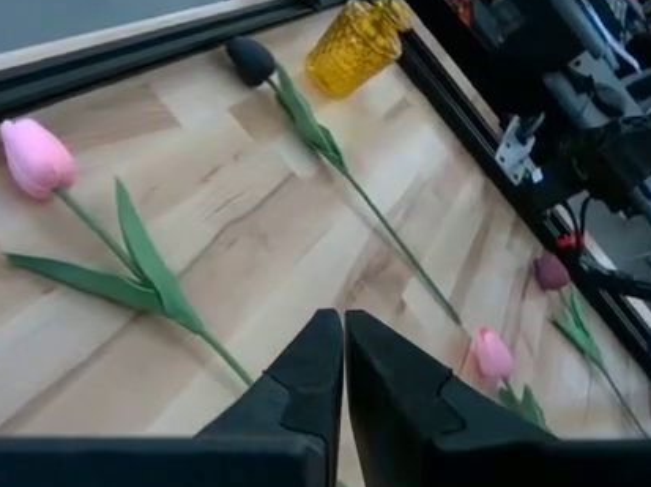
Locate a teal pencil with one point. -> no teal pencil in this image
